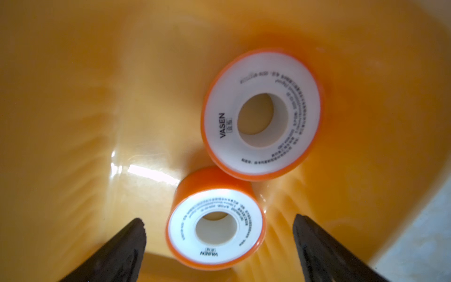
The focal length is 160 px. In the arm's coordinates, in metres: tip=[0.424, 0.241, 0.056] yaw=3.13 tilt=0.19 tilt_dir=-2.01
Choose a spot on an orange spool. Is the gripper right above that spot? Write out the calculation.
Orange spool: at (207, 244)
Going straight down, the gripper lands at: (220, 205)
Error right in the image ≈ -0.010 m
Error up in the image ≈ -0.034 m
Image right, in the arm's axes = (cos(yaw), sin(yaw)) = (cos(3.13), sin(3.13)) = (-1.000, 0.012)
Image up, in the arm's axes = (-sin(yaw), cos(yaw)) = (-0.012, -1.000)
Move = error right × image right + error up × image up = -0.010 × (-1.000, 0.012) + (-0.034) × (-0.012, -1.000) = (0.010, 0.034) m
Target = tip + move = (0.424, 0.241) + (0.010, 0.034) = (0.434, 0.275) m
Length of the move = √(0.010² + 0.034²) = 0.035 m
Lined up (within 0.02 m)? 0.035 ≥ 0.02, so no
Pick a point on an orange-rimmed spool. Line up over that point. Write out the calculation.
Orange-rimmed spool: at (257, 157)
Going straight down, the gripper lands at: (220, 205)
Error right in the image ≈ 0.025 m
Error up in the image ≈ 0.033 m
Image right, in the arm's axes = (cos(yaw), sin(yaw)) = (cos(3.13), sin(3.13)) = (-1.000, 0.012)
Image up, in the arm's axes = (-sin(yaw), cos(yaw)) = (-0.012, -1.000)
Move = error right × image right + error up × image up = 0.025 × (-1.000, 0.012) + 0.033 × (-0.012, -1.000) = (-0.025, -0.033) m
Target = tip + move = (0.424, 0.241) + (-0.025, -0.033) = (0.399, 0.208) m
Length of the move = √((-0.025)² + (-0.033)²) = 0.041 m
Lined up before the move (within 0.02 m)? 0.041 ≥ 0.02, so no
